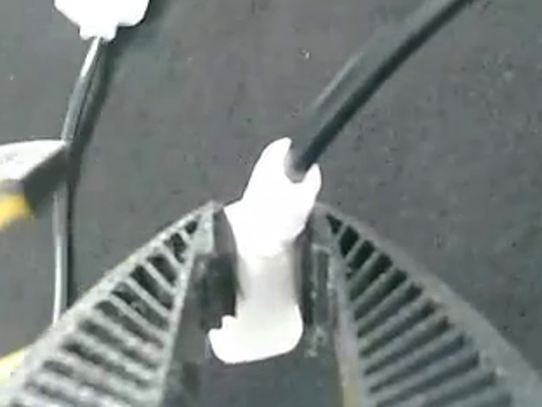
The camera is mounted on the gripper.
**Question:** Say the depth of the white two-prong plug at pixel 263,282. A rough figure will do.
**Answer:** 13 cm.

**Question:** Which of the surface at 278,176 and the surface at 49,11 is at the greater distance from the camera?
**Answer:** The surface at 49,11.

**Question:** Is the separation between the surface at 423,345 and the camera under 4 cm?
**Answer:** No.

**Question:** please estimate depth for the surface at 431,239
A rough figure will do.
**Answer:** 24 cm.

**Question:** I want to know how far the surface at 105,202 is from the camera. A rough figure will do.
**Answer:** 28 cm.

